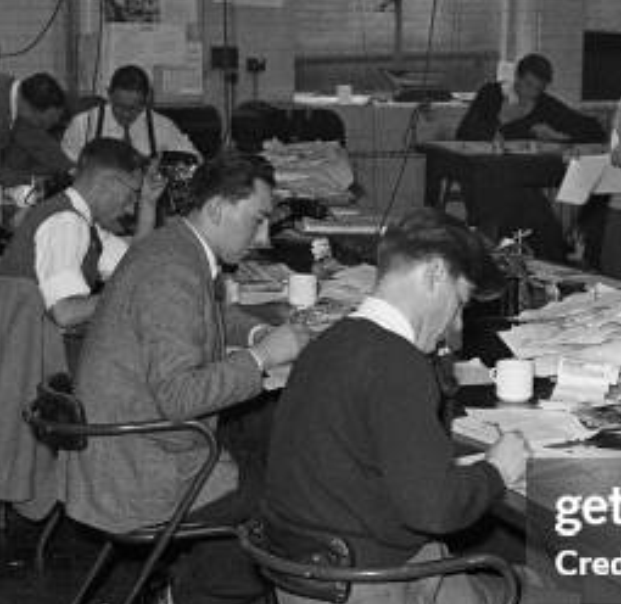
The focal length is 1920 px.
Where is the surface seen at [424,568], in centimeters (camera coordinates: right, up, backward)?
(20, -47, -340)

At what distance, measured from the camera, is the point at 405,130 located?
41.3ft

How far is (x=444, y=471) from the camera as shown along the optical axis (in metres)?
3.45

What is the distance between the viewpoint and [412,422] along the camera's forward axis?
136 inches

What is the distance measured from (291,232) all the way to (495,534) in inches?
111

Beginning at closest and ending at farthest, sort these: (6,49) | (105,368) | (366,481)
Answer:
1. (366,481)
2. (105,368)
3. (6,49)

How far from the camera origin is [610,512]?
3.47 meters

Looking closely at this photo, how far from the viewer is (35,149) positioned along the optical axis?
8.54 m

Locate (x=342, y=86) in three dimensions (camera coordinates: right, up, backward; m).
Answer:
(0.21, 1.41, -12.51)

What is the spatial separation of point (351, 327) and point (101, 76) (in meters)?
8.04

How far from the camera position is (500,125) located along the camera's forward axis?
10646 mm

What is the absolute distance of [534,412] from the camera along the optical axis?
4281 millimetres

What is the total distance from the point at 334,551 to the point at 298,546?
8cm

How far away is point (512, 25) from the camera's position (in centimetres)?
1327

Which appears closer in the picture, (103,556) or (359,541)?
(359,541)

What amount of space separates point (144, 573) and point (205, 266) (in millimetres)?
747

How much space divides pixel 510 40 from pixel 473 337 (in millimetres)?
8464

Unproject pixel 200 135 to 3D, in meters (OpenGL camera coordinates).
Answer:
(-0.63, 0.97, -11.14)

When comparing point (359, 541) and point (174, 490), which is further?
point (174, 490)

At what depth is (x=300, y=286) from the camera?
18.4 feet

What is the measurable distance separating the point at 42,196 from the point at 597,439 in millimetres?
3867

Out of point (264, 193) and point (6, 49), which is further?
point (6, 49)

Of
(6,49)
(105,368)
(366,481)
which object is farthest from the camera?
(6,49)
